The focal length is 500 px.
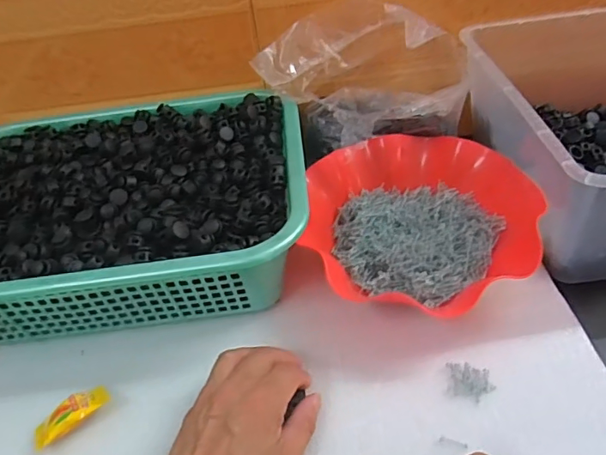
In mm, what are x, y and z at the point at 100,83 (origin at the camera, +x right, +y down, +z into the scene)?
(-238, -169, 593)

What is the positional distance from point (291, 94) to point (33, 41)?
0.291 m

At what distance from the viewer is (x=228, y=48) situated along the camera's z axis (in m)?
0.569

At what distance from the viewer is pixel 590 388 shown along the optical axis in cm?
37.5

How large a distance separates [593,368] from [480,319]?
8.9 centimetres

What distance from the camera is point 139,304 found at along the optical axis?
434 millimetres

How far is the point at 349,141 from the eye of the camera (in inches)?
20.18

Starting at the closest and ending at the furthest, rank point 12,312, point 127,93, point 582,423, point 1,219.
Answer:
point 582,423, point 12,312, point 1,219, point 127,93

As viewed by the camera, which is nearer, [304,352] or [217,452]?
[217,452]

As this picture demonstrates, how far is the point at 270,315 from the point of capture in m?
0.468

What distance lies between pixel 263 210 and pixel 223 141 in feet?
0.405

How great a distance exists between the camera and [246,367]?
1.207 ft

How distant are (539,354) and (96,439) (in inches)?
14.03

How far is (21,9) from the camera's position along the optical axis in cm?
53.0

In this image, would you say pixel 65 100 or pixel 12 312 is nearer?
pixel 12 312

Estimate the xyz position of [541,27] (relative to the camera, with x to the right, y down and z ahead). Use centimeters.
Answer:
(33.8, -28.3, 71.6)

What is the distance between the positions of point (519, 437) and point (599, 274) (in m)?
0.176

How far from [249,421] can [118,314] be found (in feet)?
0.594

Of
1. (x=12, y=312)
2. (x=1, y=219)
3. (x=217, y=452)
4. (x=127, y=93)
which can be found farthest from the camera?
(x=127, y=93)

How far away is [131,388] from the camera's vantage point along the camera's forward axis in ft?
1.409

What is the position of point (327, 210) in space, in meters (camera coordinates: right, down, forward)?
(0.025, -0.017, 0.518)

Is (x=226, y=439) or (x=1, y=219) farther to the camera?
(x=1, y=219)

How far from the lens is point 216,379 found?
0.364 m
